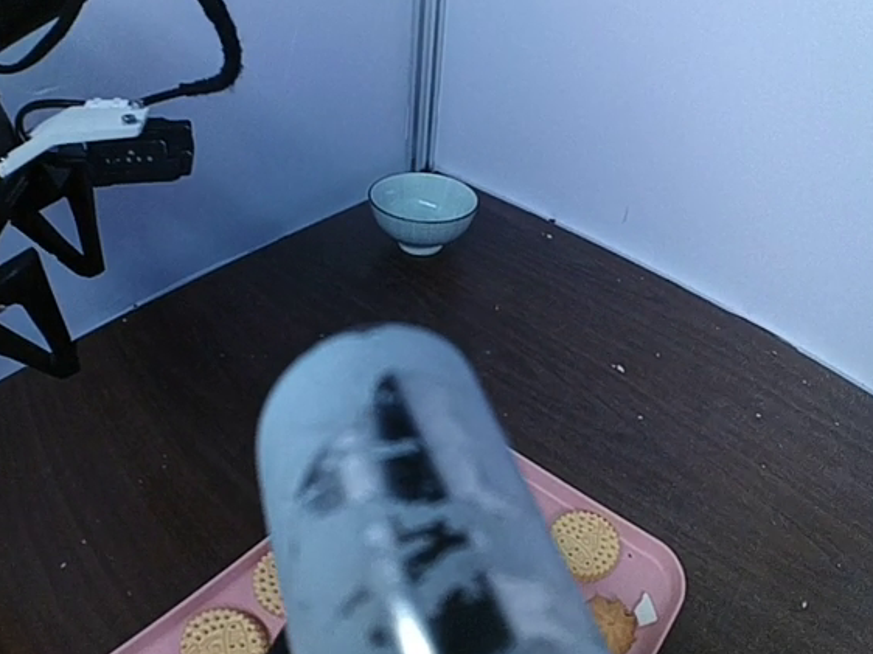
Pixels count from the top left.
Projected onto the approach axis, the distance from the fingertips to the tan cookie at (x=587, y=539) comes to 5.5 inches.
The pink tray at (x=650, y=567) sits 10.6 inches from the gripper's fingertips.
I need to move sideways to line up with the tan cookie at (x=587, y=539), and the move is 4.4 inches right.
